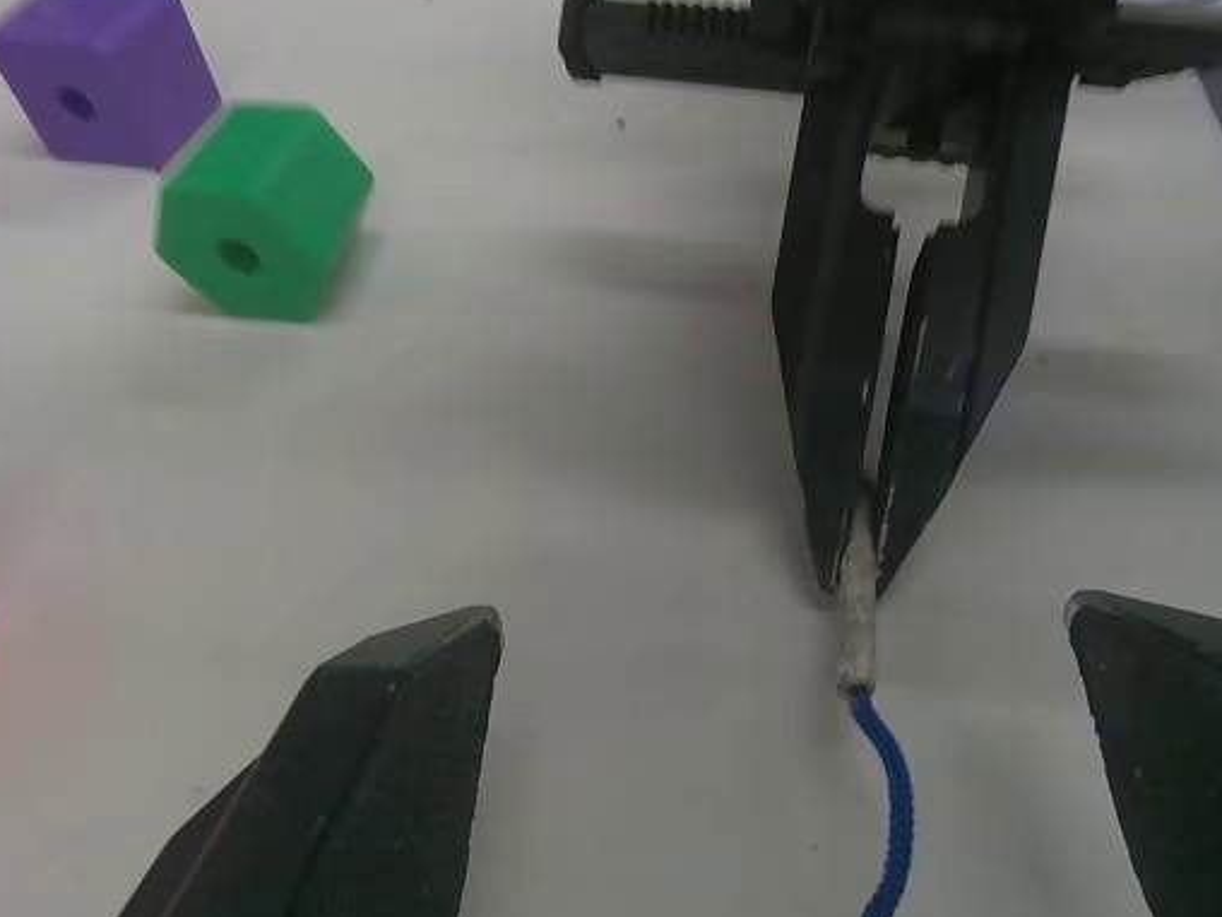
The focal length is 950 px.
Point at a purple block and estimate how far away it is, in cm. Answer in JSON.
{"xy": [102, 58], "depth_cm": 20.9}
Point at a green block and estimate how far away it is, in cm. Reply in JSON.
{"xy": [260, 208], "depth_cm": 16.7}
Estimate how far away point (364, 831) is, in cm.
6.4
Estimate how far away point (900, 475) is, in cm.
13.1
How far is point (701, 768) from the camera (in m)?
0.127
